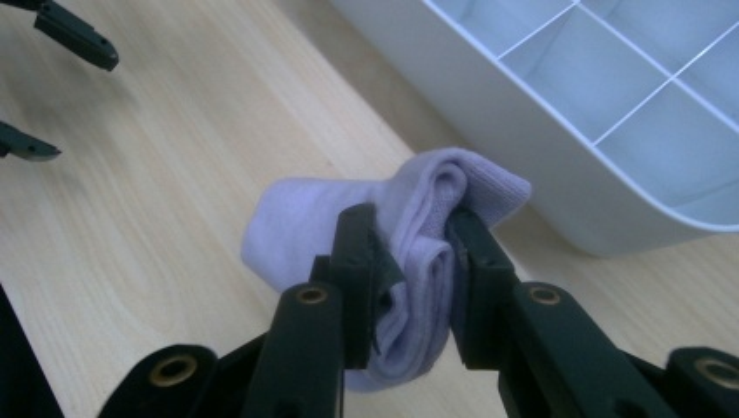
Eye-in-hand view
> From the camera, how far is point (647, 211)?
Looks like 0.142 m.
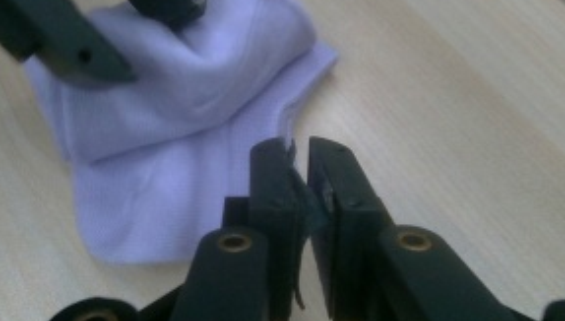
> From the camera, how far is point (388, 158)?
Looks like 0.141 m.
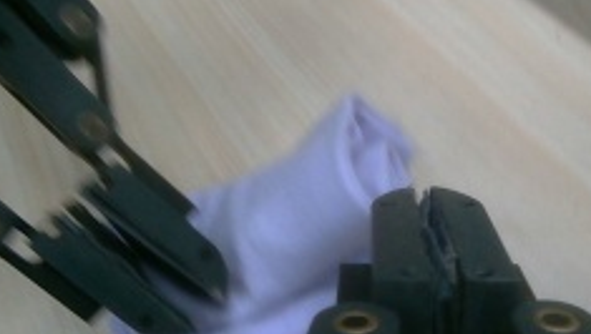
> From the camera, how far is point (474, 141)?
Looks like 0.176 m.
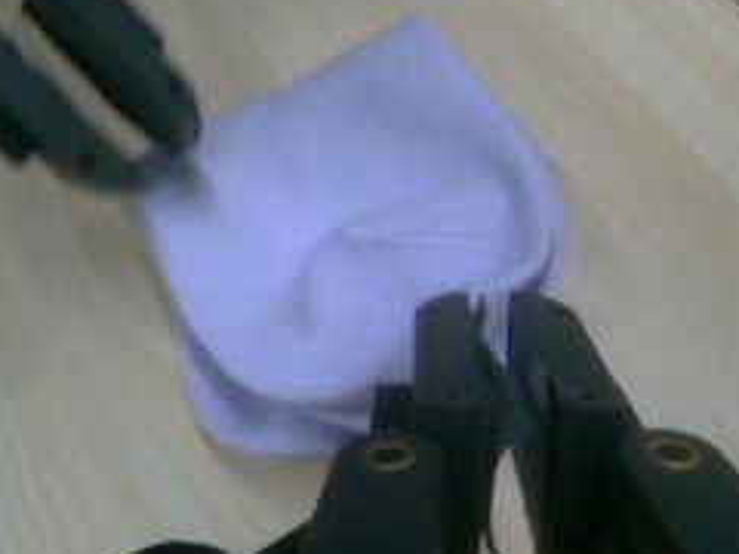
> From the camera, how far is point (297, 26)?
Looks like 0.196 m.
